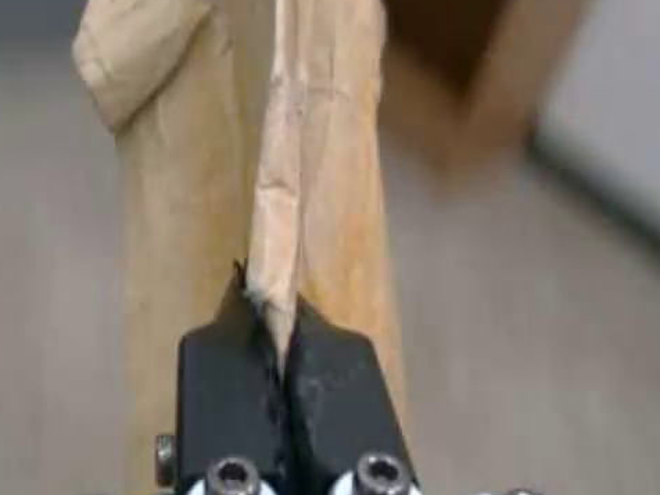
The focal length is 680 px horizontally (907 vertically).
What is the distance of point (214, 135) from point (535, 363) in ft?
2.334

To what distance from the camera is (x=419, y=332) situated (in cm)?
75.1

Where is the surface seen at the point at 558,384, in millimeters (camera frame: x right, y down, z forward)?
(244, 115, 792)

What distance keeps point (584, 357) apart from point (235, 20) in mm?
786

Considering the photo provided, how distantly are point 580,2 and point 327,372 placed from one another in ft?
4.177

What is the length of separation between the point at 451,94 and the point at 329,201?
3.323 feet

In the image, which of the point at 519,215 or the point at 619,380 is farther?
the point at 519,215

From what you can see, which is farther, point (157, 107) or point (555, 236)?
point (555, 236)

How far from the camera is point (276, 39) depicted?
5.22 inches

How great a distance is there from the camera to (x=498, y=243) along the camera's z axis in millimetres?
955

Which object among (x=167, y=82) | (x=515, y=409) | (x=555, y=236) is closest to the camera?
(x=167, y=82)

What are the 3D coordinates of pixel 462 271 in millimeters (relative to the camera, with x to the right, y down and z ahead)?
(155, 23, 868)

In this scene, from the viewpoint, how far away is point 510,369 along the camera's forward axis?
2.540ft

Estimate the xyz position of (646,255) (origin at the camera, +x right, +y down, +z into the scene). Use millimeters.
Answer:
(462, 13, 1112)

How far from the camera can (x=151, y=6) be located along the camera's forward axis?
15.2 cm

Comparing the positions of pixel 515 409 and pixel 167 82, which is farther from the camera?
pixel 515 409

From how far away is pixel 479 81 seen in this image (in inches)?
43.57

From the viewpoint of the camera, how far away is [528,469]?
2.233 feet

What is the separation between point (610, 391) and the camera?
2.721ft

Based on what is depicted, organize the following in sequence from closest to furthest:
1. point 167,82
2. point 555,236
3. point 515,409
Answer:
point 167,82
point 515,409
point 555,236

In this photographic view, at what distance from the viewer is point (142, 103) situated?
0.502ft

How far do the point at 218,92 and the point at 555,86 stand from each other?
1270mm

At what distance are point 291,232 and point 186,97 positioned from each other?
4.1cm
